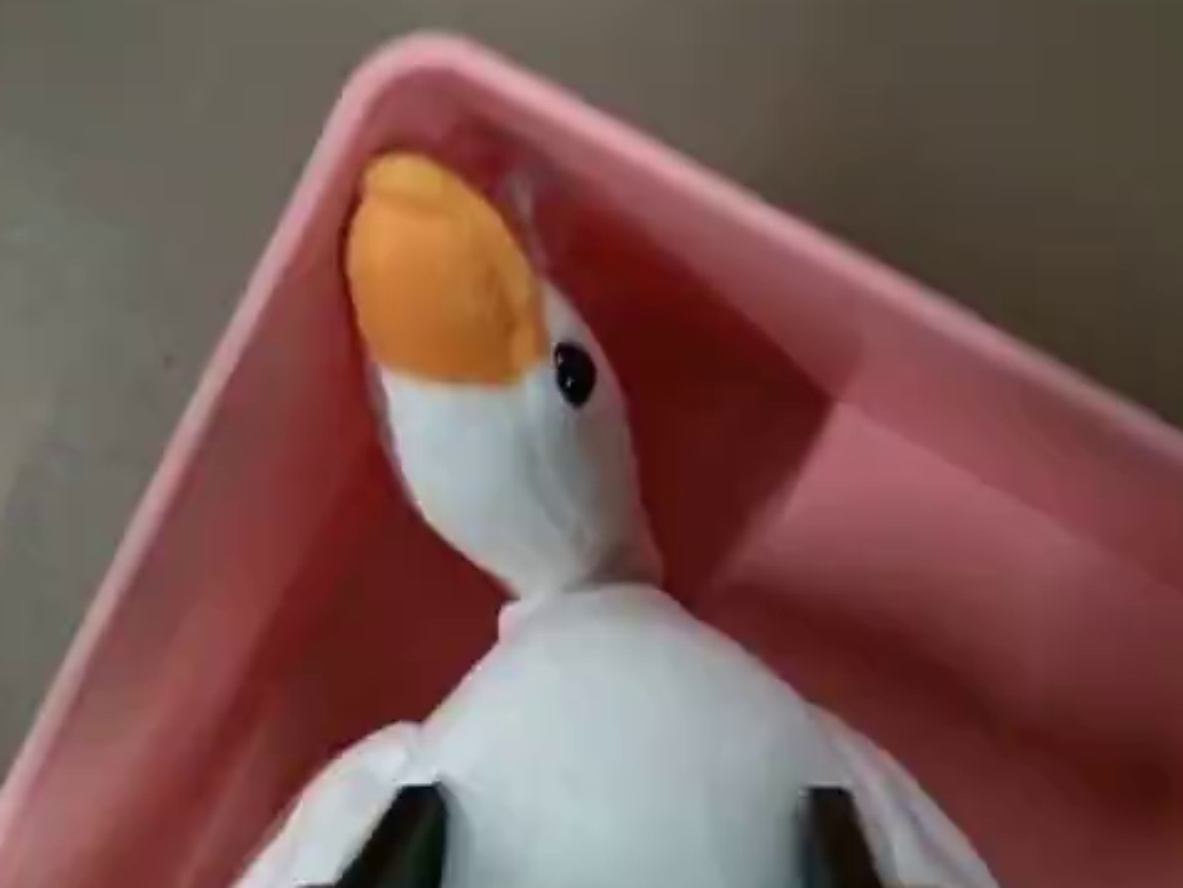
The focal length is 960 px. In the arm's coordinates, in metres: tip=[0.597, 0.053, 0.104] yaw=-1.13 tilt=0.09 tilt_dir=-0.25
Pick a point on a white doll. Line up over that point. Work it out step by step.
White doll: pixel (606, 879)
Going straight down, the gripper lands at: (630, 821)
Offset right in the picture ~ -0.003 m
Offset up in the picture ~ 0.003 m
Picture right, in the arm's axes = (cos(yaw), sin(yaw)) = (cos(-1.13), sin(-1.13)) = (0.427, -0.904)
Picture up, in the arm's axes = (-sin(yaw), cos(yaw)) = (0.904, 0.427)
Move = offset right * picture right + offset up * picture up = -0.003 * (0.427, -0.904) + 0.003 * (0.904, 0.427) = (0.001, 0.004) m
New position = tip + move = (0.597, 0.053) + (0.001, 0.004) = (0.598, 0.057) m
Distance to move = sqrt(0.001**2 + 0.004**2) = 0.004 m
Already lined up (within 0.02 m)? 0.004 < 0.02, so yes
